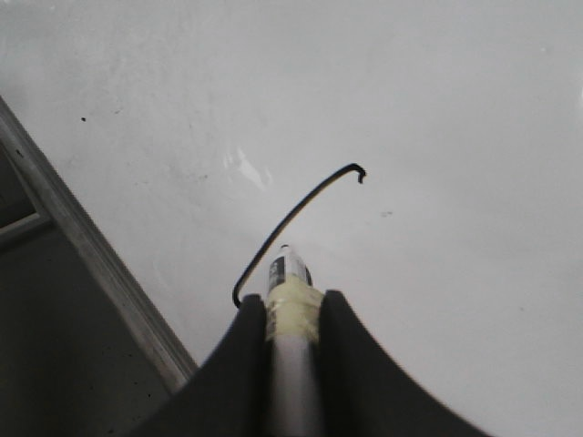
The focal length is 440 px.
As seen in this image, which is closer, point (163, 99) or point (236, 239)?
point (236, 239)

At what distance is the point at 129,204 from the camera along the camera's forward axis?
0.251 m

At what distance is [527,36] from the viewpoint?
0.173 metres

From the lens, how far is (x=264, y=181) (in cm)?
21.7

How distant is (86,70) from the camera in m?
0.282

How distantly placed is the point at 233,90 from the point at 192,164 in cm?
4.4

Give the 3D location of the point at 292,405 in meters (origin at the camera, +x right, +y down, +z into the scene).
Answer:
(0.000, 0.036, 0.083)

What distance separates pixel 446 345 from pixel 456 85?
0.340ft

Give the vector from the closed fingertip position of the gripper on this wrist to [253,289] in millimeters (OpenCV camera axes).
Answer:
(-20, 6, 95)

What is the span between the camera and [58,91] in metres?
0.290

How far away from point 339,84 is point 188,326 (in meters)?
0.138

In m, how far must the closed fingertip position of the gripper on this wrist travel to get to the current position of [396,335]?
0.078

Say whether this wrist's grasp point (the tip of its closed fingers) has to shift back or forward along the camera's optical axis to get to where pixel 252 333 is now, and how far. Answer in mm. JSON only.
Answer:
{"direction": "back", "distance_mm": 27}

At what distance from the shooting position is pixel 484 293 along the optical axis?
0.169 m

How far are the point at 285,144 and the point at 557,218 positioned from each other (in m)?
0.117

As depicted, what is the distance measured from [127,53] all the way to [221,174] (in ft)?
0.349

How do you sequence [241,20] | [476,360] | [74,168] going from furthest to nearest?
[74,168] → [241,20] → [476,360]

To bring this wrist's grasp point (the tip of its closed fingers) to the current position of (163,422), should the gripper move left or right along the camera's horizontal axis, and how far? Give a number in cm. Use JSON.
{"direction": "left", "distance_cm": 1.9}

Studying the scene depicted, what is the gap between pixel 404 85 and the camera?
19.2 cm

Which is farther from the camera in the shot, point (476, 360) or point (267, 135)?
point (267, 135)

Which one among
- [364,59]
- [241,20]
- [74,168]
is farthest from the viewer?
[74,168]

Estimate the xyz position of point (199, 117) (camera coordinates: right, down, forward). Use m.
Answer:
(-0.051, -0.049, 0.239)

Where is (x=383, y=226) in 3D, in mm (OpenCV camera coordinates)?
(37, 7, 189)

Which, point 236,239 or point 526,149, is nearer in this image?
point 526,149

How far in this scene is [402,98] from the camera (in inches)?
7.56

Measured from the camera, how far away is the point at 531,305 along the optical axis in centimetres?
16.2

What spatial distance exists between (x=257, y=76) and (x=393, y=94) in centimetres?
7.2
